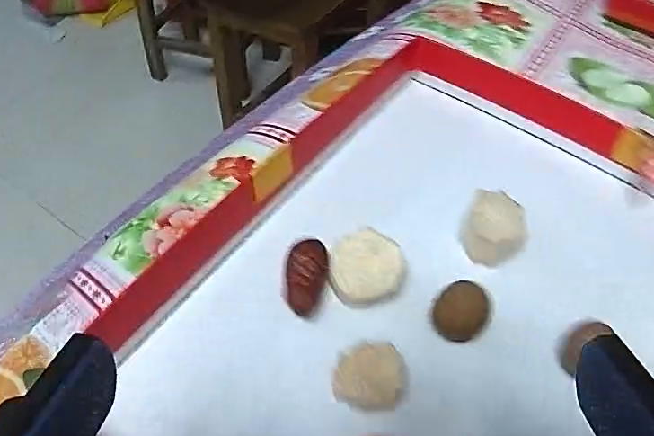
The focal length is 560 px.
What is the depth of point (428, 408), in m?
0.184
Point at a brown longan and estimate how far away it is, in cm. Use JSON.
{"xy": [461, 309], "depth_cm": 19.2}
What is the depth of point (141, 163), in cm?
137.7
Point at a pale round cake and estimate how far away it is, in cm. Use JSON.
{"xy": [368, 265], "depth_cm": 20.7}
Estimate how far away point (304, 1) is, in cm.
106.4
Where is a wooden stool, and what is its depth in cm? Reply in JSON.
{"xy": [288, 10], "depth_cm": 103.6}
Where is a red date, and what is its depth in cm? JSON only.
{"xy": [305, 278], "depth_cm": 20.6}
